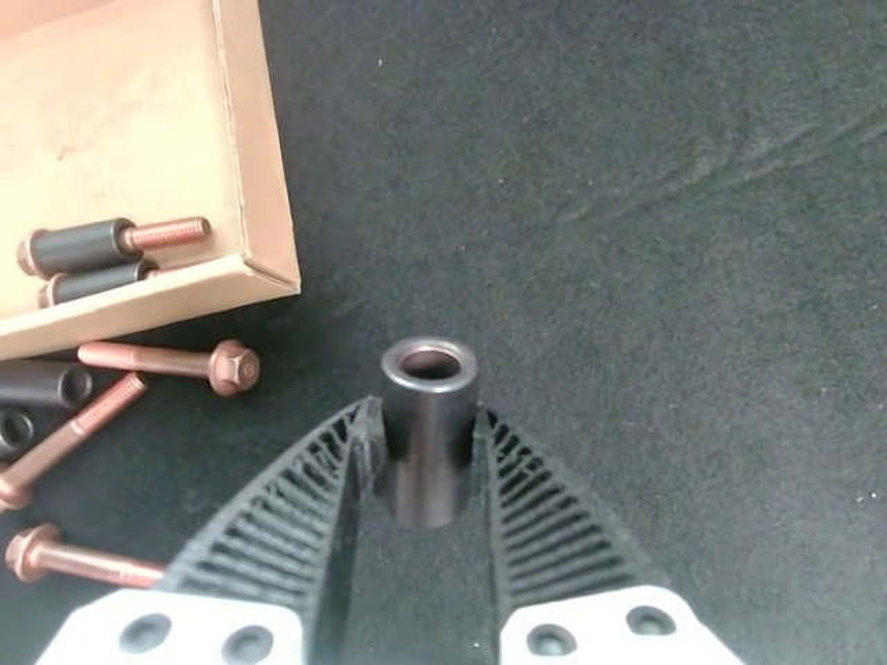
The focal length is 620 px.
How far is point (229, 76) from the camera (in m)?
0.22
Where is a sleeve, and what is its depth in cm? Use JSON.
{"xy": [430, 452], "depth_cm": 12.6}
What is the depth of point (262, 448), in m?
0.24
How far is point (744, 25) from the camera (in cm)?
22.4
